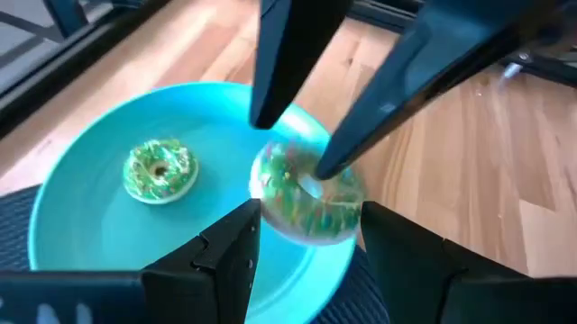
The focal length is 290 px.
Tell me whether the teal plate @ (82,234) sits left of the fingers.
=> Yes
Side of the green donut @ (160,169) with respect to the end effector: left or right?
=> Left
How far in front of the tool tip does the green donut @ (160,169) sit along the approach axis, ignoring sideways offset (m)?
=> 0.093m
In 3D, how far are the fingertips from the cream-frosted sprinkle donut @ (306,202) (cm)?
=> 0.9cm
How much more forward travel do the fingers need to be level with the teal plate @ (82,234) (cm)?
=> 6.4cm
